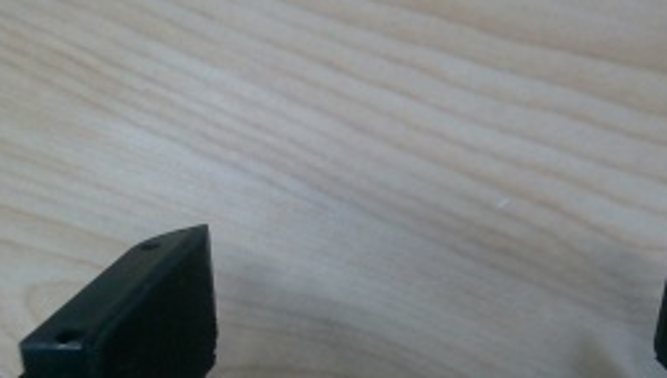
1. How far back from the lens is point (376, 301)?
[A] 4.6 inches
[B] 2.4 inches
A
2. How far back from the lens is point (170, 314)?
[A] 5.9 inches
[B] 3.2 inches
B
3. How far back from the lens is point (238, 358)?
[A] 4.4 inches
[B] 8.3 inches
A
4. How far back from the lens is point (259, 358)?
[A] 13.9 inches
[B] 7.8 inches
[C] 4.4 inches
C
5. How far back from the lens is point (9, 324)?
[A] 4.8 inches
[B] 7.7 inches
A
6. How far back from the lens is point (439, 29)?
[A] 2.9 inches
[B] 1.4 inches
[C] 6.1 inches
C
